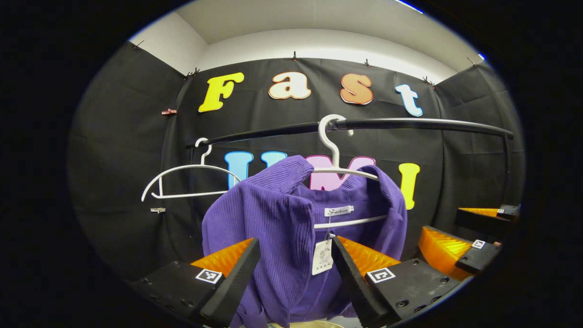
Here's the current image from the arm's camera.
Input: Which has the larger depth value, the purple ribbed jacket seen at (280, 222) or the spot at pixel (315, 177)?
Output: The spot at pixel (315, 177).
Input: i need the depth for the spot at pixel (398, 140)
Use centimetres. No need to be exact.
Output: 64 centimetres.
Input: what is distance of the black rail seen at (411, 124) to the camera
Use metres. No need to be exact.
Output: 0.15 metres.
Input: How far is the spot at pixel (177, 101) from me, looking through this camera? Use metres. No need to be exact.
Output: 0.81 metres.
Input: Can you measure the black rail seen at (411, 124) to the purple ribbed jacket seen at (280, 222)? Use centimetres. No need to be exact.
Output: 22 centimetres.
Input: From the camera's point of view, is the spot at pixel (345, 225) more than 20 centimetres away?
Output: Yep.
